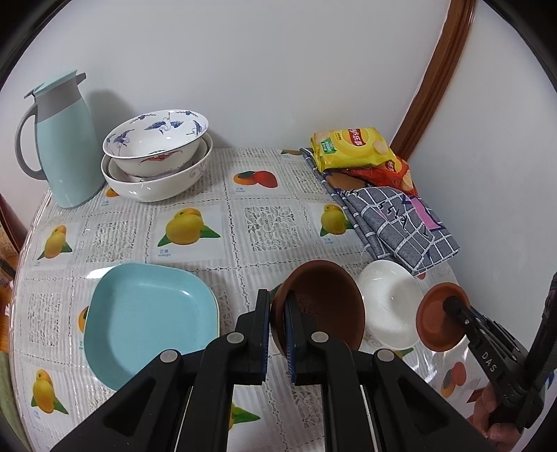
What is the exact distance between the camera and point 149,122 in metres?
0.31

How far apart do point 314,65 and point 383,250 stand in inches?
16.00

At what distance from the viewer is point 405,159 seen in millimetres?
579

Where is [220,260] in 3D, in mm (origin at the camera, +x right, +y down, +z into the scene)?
(-71, 24, 274)

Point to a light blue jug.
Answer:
[63,146]

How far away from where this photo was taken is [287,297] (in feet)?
0.35

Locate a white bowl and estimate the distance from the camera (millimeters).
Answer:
(393, 306), 271 millimeters

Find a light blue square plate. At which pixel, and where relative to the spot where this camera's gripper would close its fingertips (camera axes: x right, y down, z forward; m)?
(146, 323), offset (-0.139, 0.055, 0.060)

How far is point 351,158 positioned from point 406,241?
0.687 ft

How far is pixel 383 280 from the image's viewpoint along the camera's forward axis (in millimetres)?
272

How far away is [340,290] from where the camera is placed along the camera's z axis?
13.4cm

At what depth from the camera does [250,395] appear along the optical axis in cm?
18.4

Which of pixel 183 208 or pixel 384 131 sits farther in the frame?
pixel 384 131

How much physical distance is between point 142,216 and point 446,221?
741 millimetres

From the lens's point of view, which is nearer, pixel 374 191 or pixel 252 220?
pixel 252 220

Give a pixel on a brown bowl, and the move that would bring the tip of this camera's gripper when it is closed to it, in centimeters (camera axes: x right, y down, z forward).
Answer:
[324,306], offset (3.3, 0.8, 0.4)

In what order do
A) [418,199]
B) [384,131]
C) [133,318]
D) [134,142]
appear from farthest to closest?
[384,131], [418,199], [134,142], [133,318]

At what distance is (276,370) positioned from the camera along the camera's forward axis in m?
0.21

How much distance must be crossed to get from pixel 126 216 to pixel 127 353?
20.7 cm

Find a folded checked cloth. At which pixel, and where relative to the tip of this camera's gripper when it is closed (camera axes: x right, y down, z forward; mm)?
(400,223), offset (249, -72, 239)

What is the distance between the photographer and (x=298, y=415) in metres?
0.18

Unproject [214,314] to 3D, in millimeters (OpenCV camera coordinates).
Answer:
(-61, 73, 200)
